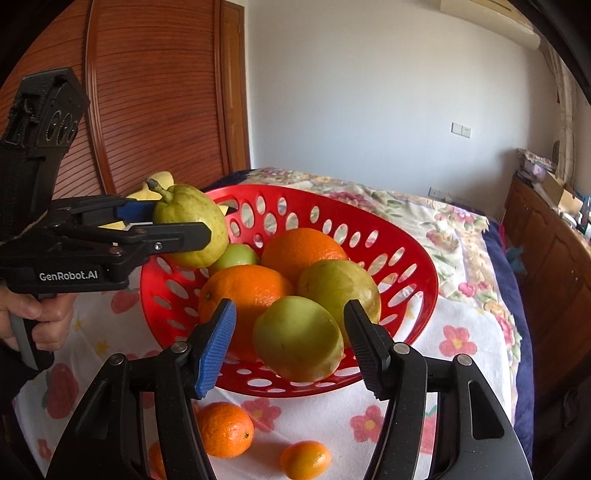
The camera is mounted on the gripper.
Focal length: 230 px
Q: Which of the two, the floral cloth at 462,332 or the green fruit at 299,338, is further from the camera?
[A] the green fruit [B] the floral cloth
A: B
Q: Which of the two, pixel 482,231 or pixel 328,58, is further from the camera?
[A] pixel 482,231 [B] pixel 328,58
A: B
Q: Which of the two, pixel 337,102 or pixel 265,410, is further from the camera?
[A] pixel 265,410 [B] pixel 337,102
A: B
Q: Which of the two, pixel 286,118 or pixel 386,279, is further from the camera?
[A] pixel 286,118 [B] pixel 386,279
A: A
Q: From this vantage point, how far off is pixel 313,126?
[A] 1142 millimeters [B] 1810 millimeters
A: B
